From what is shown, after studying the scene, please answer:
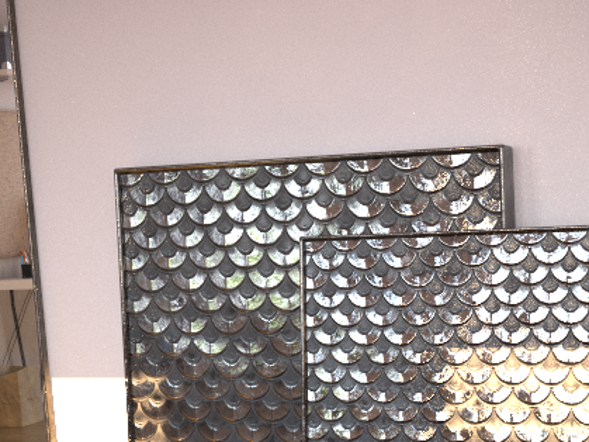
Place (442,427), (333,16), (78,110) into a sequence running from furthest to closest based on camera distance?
1. (78,110)
2. (333,16)
3. (442,427)

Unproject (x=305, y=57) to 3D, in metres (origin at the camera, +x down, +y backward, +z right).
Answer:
(-0.48, -3.76, 0.04)

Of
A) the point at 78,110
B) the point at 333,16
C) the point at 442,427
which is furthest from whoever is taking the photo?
the point at 78,110

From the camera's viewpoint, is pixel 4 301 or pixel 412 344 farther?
pixel 4 301

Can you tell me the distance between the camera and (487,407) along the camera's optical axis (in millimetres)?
3343

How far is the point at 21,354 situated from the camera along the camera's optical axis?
424cm

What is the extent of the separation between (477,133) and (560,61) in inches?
12.1

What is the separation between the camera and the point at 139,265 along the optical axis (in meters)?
3.93

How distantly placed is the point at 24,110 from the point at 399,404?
5.31 feet

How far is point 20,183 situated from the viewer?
420cm

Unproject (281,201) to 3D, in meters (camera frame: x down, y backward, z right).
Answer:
(-0.05, -3.72, -0.03)

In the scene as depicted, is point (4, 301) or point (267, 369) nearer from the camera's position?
point (267, 369)

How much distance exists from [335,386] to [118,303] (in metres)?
0.89

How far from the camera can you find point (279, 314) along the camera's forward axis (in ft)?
12.2

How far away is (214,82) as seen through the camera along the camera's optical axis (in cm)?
389

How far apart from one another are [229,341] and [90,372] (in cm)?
60

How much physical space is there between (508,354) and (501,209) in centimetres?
40

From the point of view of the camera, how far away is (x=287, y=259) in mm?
3713

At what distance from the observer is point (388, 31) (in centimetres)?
364

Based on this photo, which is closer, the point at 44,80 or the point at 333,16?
the point at 333,16

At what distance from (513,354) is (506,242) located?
30 cm

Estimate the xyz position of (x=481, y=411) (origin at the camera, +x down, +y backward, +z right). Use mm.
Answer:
(520, -3350, 510)

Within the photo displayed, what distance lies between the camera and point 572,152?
3430 mm
